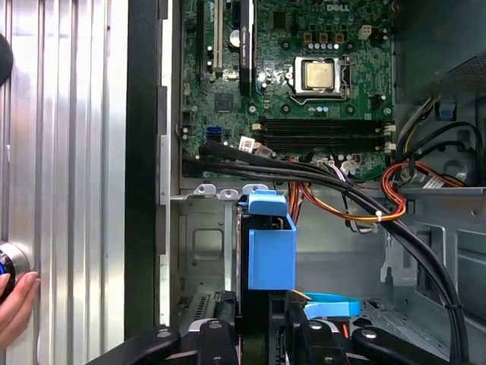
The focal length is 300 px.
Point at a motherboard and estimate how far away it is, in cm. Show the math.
Pixel: (287, 77)
Opposite edges: (182, 89), (392, 89)
Size in pixels = 392 − 182 = 210 px
Physical size ≈ 24.3 cm
Distance = focal length × physical size / size in pixels = 300 × 24.3 / 210 = 34.7 cm
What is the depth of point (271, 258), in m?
0.123
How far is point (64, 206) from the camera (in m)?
0.357
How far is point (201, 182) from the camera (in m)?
0.348
